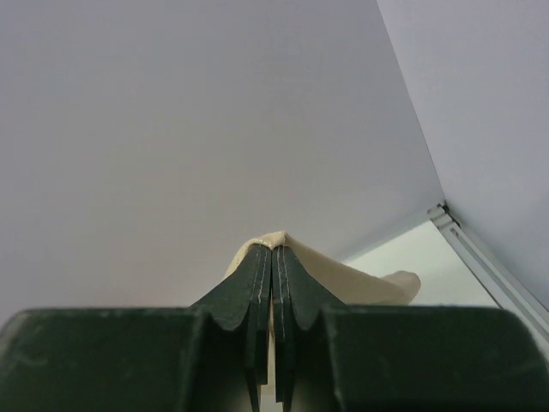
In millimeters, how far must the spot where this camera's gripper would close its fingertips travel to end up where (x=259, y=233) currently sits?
601

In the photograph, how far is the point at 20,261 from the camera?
2.175ft

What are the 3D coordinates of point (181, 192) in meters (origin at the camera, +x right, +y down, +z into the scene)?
(-0.174, -0.023, 0.642)

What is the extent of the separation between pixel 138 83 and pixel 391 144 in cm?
48.0

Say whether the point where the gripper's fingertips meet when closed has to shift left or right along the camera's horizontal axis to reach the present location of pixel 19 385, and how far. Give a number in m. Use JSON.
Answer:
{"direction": "left", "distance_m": 0.018}

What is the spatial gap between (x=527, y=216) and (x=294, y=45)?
0.423 metres

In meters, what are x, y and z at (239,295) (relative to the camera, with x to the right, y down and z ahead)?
(-0.008, 0.023, 0.085)

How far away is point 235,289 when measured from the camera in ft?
0.294

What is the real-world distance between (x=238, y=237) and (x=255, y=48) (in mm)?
385

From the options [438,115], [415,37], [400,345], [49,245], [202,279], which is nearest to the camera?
[400,345]

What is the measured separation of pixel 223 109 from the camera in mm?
567

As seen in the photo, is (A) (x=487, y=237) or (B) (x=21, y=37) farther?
(A) (x=487, y=237)

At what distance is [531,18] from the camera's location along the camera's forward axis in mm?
278

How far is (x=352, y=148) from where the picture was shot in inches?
26.16

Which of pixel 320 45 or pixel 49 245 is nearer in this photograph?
pixel 320 45

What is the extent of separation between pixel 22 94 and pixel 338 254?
69.9 centimetres

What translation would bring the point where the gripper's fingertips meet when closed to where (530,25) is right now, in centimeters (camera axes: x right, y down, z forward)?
(22.0, -17.0, 13.3)

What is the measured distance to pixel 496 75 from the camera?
0.358 m

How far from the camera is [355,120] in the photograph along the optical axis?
2.068 feet

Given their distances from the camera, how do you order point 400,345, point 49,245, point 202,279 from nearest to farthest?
point 400,345, point 49,245, point 202,279

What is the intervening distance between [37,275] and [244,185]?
473 mm

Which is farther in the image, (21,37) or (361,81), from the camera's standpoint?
(361,81)

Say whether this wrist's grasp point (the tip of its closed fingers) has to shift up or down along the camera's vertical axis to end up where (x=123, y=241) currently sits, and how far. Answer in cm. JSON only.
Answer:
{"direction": "down", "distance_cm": 5.6}

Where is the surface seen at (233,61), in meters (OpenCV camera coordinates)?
(-0.061, -0.225, 0.527)

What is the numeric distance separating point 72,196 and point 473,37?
2.127 ft

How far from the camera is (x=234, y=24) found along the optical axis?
498mm

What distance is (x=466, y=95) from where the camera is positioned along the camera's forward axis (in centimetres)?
43.6
